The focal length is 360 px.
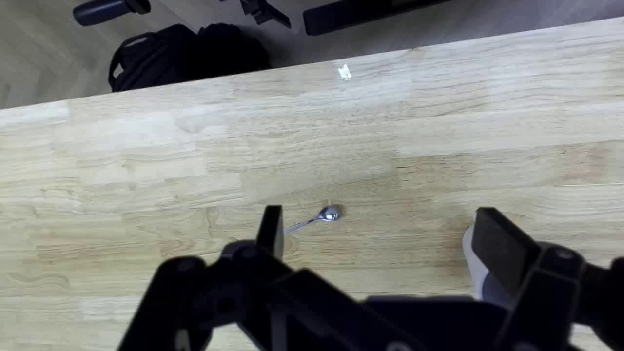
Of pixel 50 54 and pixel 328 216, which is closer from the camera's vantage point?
pixel 328 216

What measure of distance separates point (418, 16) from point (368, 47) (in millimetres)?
167

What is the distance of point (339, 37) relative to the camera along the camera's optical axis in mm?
1135

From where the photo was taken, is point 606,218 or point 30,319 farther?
point 30,319

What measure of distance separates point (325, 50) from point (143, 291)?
87.2 centimetres

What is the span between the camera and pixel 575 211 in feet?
1.49

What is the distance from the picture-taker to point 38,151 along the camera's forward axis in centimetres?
60.0

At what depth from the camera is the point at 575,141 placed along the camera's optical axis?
43.5cm

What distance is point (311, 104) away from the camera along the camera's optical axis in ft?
1.61

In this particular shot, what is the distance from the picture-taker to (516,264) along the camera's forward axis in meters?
0.13

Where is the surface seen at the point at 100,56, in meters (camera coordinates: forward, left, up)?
(1.295, 0.772, 0.438)

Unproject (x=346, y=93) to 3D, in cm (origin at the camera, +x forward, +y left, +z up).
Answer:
(47.7, -4.4, 11.2)

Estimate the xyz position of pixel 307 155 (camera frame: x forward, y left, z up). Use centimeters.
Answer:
(50.7, 0.8, 3.1)

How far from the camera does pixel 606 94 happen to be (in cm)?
41.8

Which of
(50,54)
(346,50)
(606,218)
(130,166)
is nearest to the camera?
(606,218)

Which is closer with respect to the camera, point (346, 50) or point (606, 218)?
point (606, 218)

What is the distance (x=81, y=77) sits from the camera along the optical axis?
1.33m

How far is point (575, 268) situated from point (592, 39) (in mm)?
426

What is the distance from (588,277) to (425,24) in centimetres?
111.7

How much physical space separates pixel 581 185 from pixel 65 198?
2.543ft

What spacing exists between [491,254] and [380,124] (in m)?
0.35

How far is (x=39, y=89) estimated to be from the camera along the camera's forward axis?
1.38 metres

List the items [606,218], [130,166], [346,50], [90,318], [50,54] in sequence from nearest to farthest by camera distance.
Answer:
[606,218] < [130,166] < [90,318] < [346,50] < [50,54]
